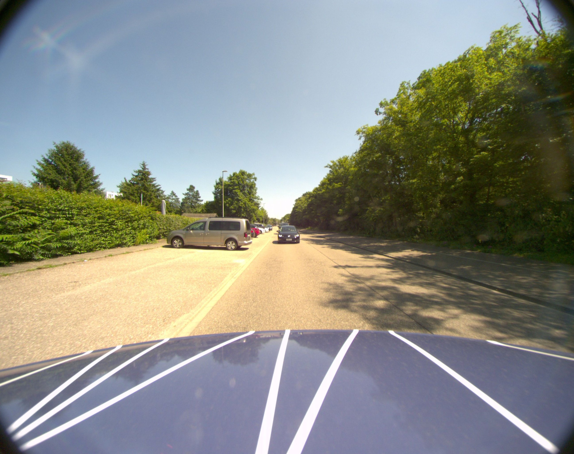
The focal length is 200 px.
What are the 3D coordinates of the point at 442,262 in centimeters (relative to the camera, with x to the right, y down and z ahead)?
(640, 137, 838)

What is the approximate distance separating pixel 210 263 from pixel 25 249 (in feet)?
18.4

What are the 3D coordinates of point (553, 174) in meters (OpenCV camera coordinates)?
(9.20, -1.90, 7.00)

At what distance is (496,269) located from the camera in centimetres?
685

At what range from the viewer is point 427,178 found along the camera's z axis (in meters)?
14.7

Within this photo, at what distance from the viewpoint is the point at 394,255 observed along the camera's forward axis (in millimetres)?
10283

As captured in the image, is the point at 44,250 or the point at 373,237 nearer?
the point at 44,250

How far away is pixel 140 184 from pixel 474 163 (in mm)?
42792

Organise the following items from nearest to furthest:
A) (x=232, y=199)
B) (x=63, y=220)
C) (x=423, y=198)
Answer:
(x=63, y=220), (x=423, y=198), (x=232, y=199)

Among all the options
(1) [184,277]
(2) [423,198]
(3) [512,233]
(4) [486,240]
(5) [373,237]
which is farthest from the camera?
(5) [373,237]

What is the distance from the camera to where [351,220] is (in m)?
29.9

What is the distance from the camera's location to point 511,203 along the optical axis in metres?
9.83

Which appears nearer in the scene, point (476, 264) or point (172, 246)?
point (476, 264)

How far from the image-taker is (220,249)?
41.5 feet

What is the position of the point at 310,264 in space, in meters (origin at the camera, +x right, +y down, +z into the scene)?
(0.92, 1.42, 8.17)

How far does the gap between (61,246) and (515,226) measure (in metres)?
18.9

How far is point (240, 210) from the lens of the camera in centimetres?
4687

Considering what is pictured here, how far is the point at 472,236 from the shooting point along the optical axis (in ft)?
42.2

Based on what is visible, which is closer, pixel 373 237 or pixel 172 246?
pixel 172 246

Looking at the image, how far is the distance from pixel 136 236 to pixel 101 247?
7.04 ft

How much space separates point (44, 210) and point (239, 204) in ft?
132

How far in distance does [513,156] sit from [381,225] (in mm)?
14614

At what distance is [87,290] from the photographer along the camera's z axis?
473 cm
